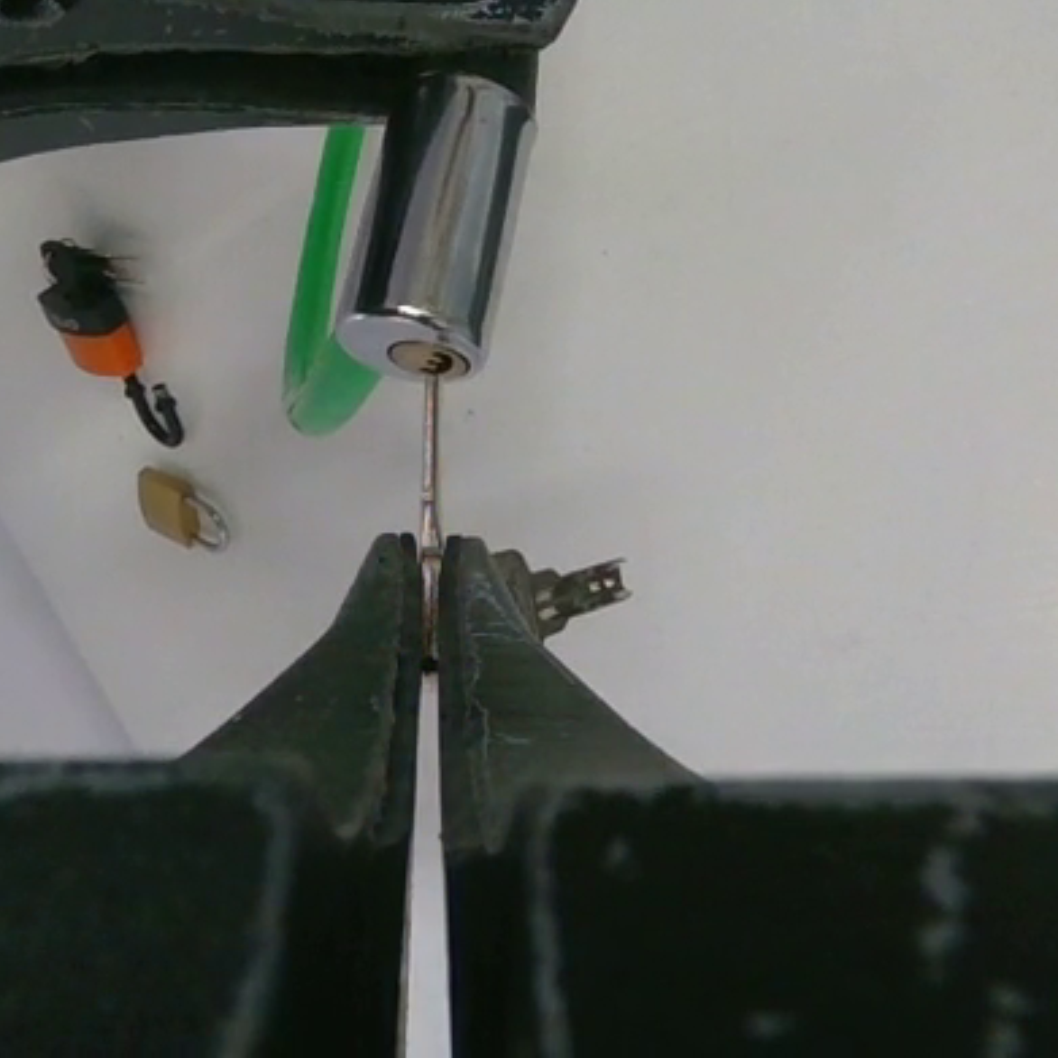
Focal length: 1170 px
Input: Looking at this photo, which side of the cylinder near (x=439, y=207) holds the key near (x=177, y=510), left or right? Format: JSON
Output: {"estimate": "left"}
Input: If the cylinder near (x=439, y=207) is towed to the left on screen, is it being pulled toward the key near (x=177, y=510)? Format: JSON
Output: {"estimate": "yes"}
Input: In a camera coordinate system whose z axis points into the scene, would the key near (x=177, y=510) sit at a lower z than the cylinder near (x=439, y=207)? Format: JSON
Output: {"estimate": "no"}
